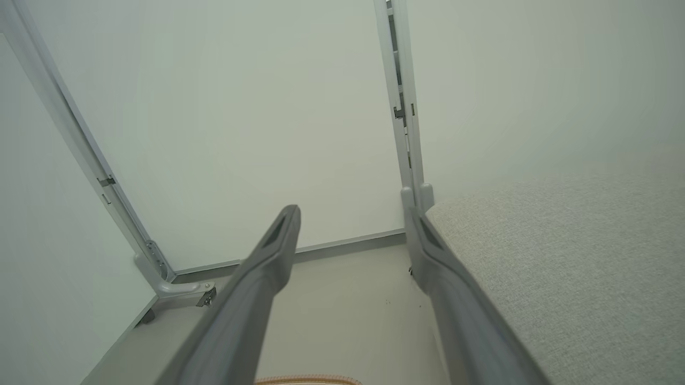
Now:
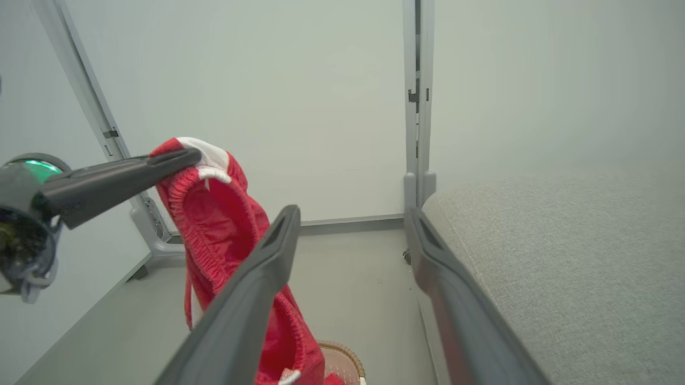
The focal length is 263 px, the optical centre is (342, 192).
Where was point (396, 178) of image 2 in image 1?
[393, 194]
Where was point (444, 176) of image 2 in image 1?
[440, 187]
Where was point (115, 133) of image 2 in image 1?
[112, 181]
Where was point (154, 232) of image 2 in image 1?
[158, 274]
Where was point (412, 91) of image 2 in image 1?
[397, 107]
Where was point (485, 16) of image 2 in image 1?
[459, 28]
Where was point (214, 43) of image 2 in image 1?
[199, 84]
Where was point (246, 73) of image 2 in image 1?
[234, 109]
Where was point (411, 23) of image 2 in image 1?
[388, 43]
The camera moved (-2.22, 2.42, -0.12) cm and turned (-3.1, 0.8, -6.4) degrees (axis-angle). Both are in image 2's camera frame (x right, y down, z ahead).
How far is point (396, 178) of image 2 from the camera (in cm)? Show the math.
Match in image 1: (393, 194)
Lens distortion: small
Corrected for the turn = (393, 194) rotated by (3.1, -0.8, 6.4) degrees = (389, 185)
Disparity in x = 389 - 396 = -7 px, too small to triangulate
Depth by eye ~ 90.2 cm
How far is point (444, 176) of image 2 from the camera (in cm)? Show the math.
Match in image 1: (440, 187)
Lens distortion: small
Corrected for the turn = (440, 187) rotated by (3.1, -0.8, 6.4) degrees = (437, 184)
Disparity in y = 184 - 176 = 8 px, too small to triangulate
Depth by eye ~ 88.5 cm
